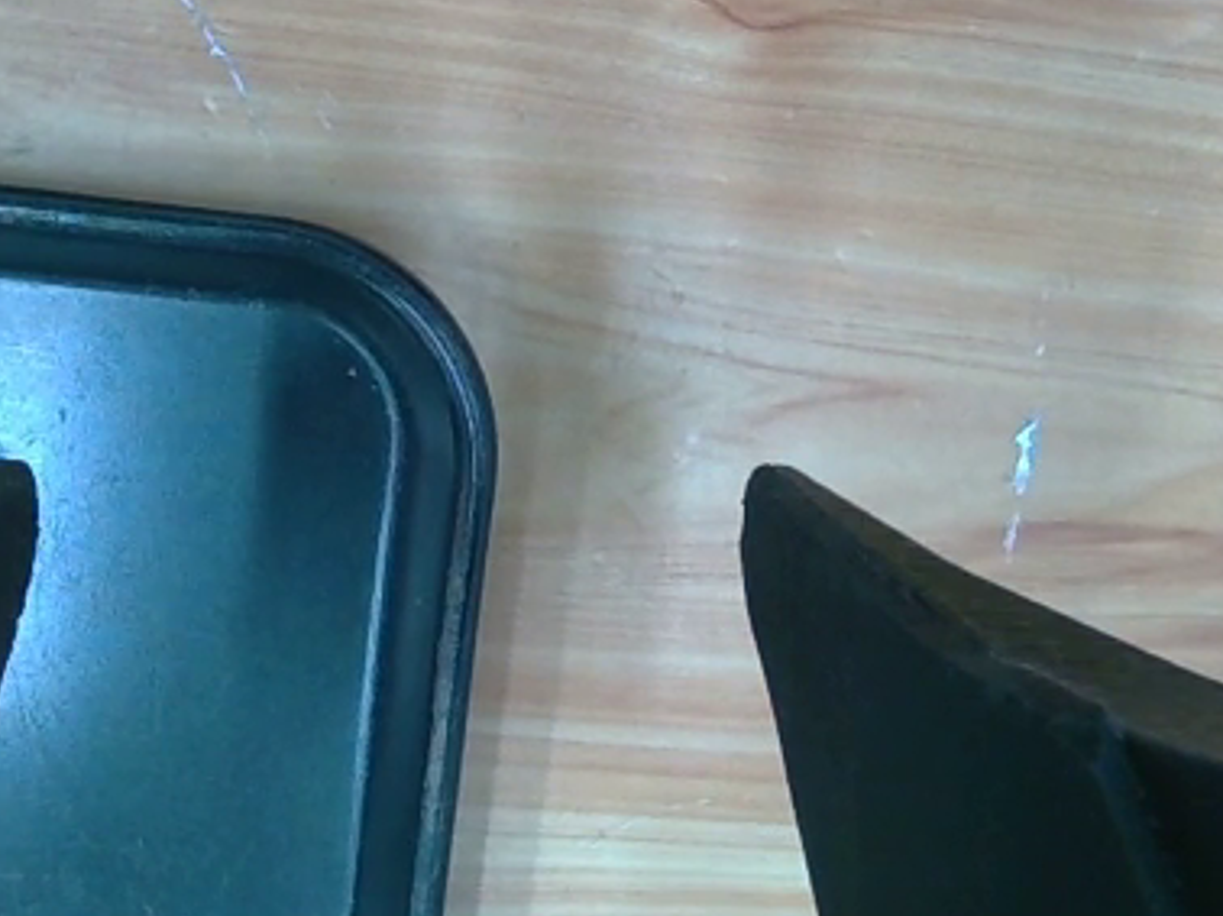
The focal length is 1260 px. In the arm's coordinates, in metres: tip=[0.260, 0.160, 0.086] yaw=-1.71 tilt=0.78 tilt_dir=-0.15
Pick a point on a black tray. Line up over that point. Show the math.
Black tray: at (192, 907)
Spot straight below the gripper: (391, 414)
Gap right in the picture ≈ -0.036 m
Gap up in the picture ≈ -0.093 m
Picture right, in the arm's axes = (cos(yaw), sin(yaw)) = (cos(-1.71), sin(-1.71)) = (-0.139, -0.990)
Picture up, in the arm's axes = (-sin(yaw), cos(yaw)) = (0.990, -0.139)
Move = gap right × picture right + gap up × picture up = -0.036 × (-0.139, -0.990) + (-0.093) × (0.990, -0.139) = (-0.087, 0.049) m
Target = tip + move = (0.260, 0.160) + (-0.087, 0.049) = (0.173, 0.209) m
Length of the move = √((-0.087)² + 0.049²) = 0.100 m
Already lined up (within 0.02 m)? 0.100 ≥ 0.02, so no
